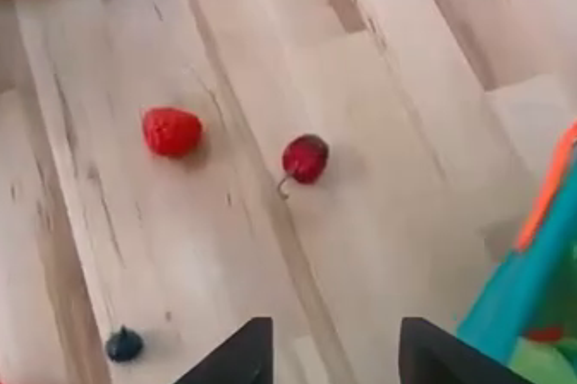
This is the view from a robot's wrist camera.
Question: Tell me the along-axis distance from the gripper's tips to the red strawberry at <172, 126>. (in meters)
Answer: 0.165

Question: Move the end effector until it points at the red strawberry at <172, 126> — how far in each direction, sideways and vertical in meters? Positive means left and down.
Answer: [+0.068, -0.021]

